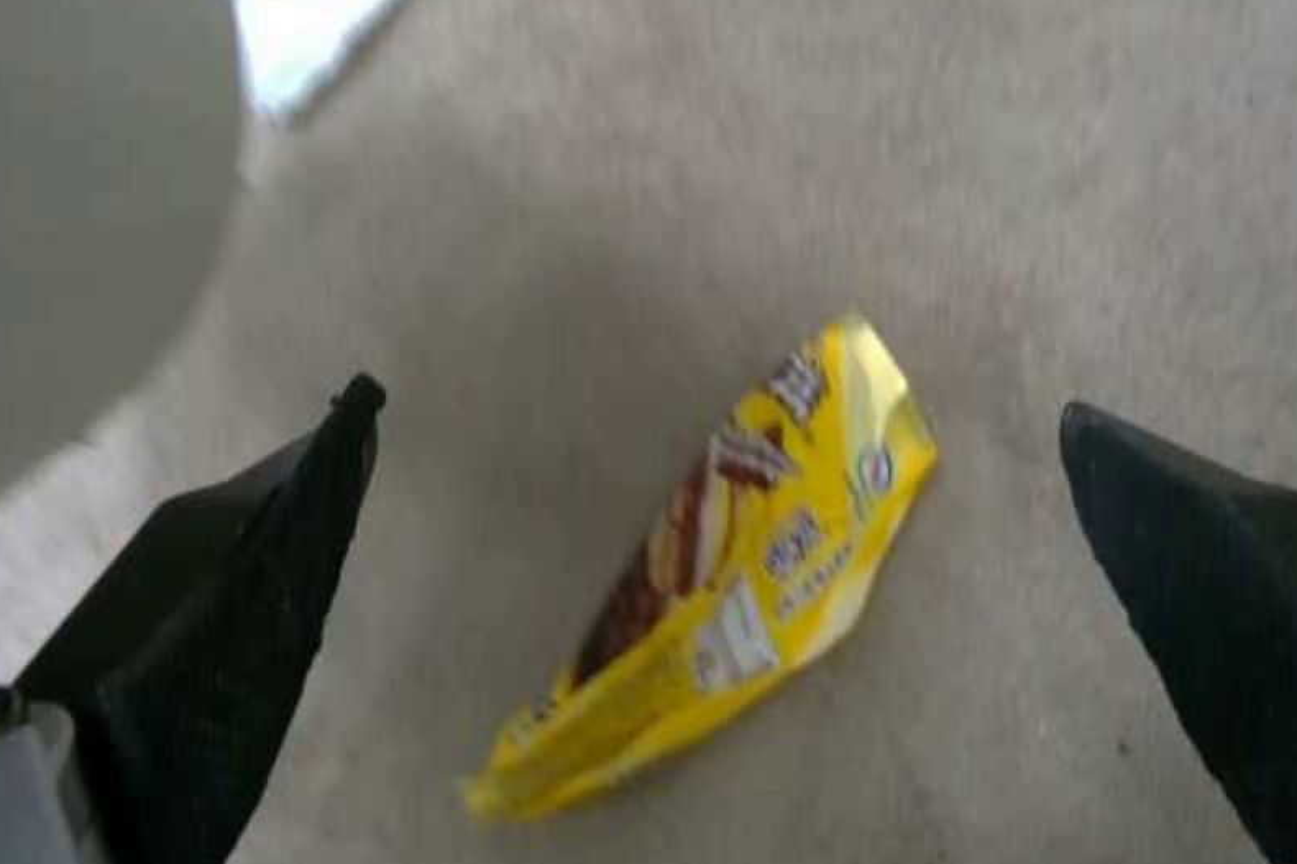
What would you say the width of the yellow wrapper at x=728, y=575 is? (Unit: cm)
6.6 cm
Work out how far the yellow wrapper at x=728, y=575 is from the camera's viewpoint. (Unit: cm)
27.3 cm
